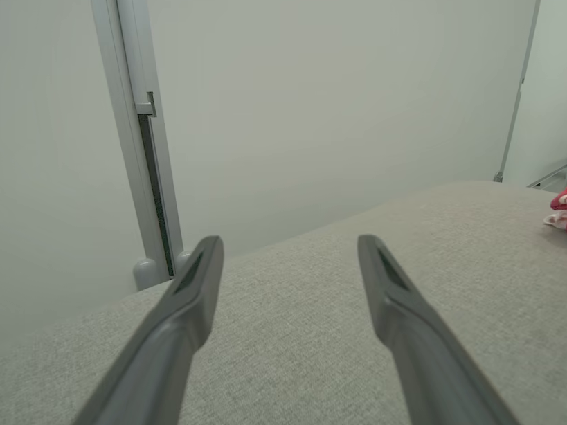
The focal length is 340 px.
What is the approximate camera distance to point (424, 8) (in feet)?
2.430

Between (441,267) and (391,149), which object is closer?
(441,267)

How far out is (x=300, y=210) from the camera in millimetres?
721

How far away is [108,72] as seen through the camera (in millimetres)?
470

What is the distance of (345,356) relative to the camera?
0.203 meters

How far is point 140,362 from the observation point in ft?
0.211

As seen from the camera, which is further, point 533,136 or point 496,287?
point 533,136

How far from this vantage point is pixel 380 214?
0.442m

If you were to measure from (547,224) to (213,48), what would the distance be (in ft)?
1.700

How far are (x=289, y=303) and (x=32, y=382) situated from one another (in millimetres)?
170

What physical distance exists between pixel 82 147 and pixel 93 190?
62 mm

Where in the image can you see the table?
(478,248)

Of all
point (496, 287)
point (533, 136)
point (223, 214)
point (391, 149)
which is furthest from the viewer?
point (533, 136)

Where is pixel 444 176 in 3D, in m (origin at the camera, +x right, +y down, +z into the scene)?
(0.483, -0.110, 0.990)

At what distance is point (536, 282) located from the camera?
0.895 ft

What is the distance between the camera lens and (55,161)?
0.467 metres

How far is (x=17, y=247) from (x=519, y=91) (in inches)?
53.35

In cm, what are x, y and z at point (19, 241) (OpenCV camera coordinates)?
(-36.3, 4.0, 46.9)
